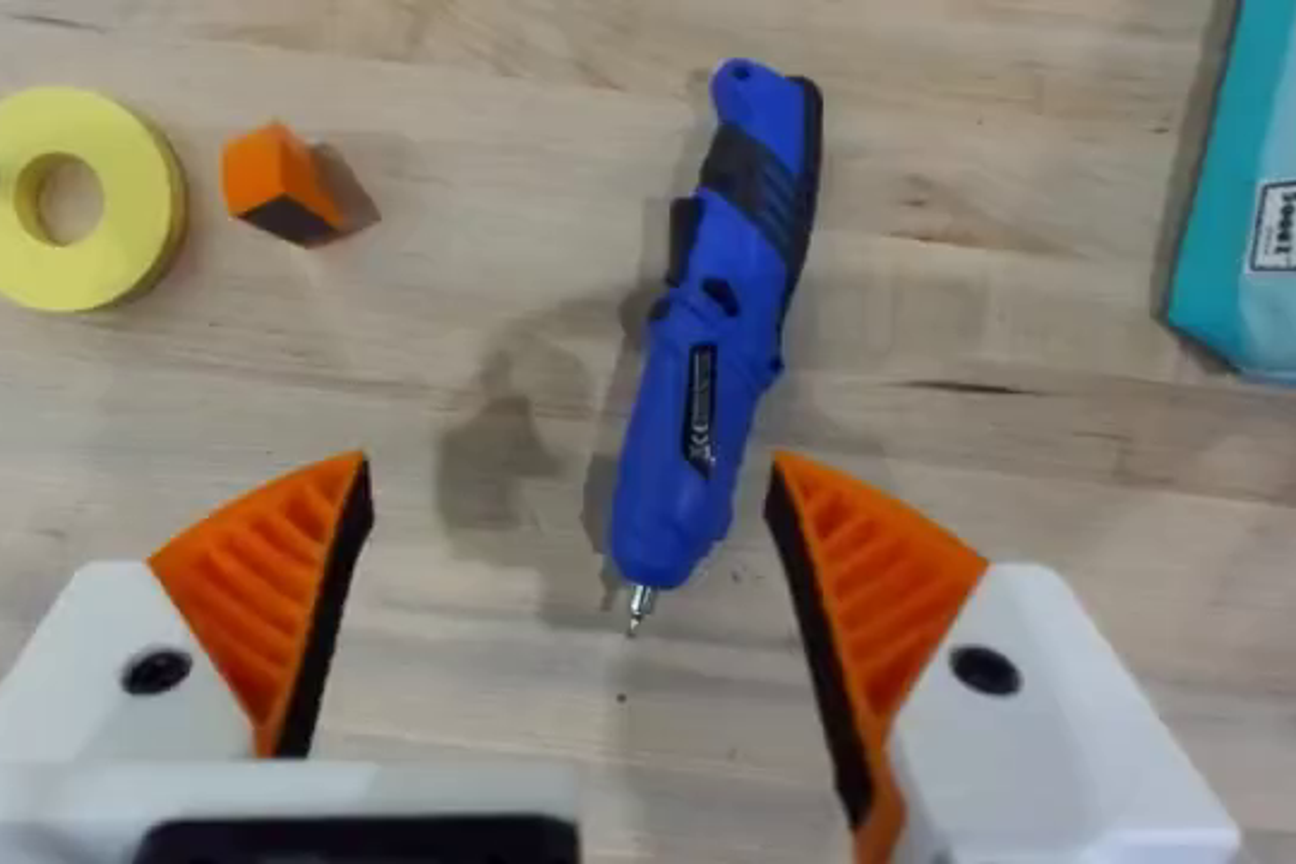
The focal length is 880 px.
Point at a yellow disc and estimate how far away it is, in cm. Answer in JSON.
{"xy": [46, 123], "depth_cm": 34.6}
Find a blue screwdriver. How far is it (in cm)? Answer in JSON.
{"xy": [740, 226], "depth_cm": 32.9}
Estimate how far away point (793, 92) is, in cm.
32.6
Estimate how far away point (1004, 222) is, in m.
0.367
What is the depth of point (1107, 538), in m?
0.378
